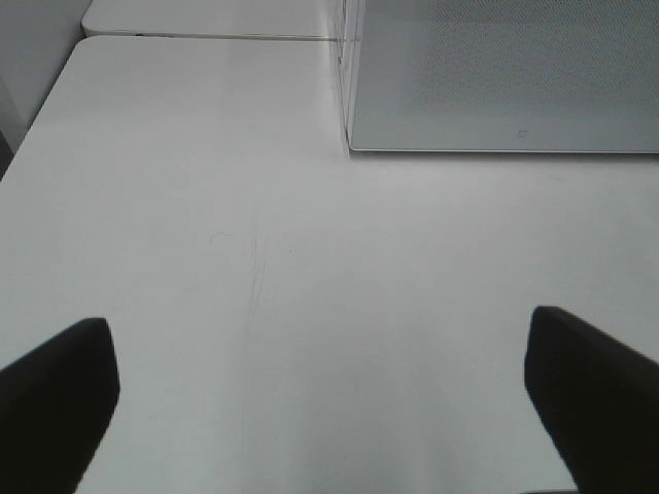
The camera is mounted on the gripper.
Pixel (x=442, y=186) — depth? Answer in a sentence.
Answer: The range from the camera to pixel (x=442, y=186) is 516 millimeters.
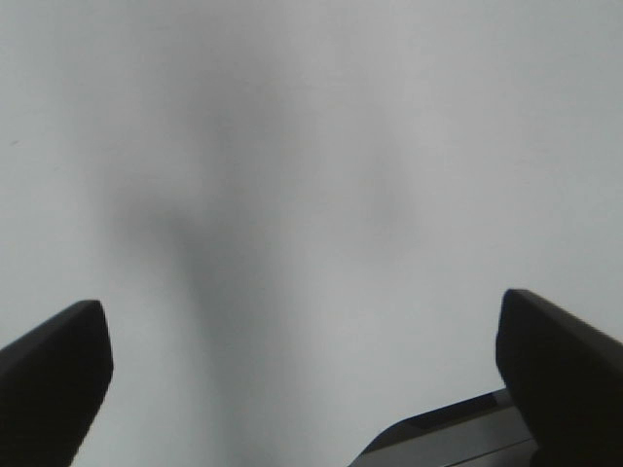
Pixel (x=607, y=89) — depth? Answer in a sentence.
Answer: The range from the camera to pixel (x=607, y=89) is 298 millimeters.
